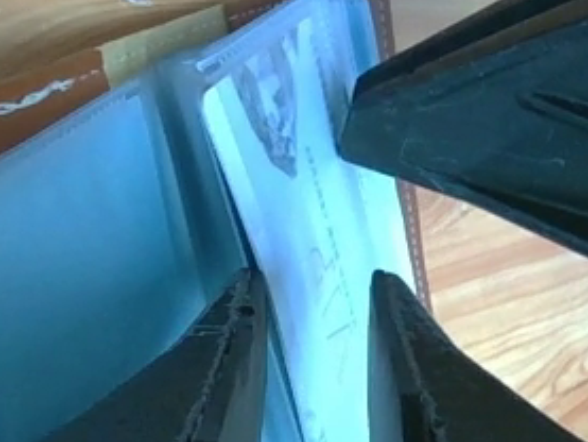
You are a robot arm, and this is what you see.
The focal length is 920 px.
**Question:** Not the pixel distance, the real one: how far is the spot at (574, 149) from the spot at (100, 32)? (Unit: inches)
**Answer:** That's roughly 3.5 in.

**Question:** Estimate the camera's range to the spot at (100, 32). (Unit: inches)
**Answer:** About 6.2 in.

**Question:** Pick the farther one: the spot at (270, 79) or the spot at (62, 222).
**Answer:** The spot at (270, 79) lies farther out.

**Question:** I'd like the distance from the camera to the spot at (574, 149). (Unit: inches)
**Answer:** I'd estimate 6.7 in.

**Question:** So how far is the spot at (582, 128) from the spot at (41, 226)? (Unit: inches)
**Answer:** 3.8 in or so.

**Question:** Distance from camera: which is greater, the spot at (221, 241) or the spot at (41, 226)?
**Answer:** Looks like the spot at (221, 241).

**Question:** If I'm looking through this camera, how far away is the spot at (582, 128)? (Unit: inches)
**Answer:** Approximately 6.6 in.

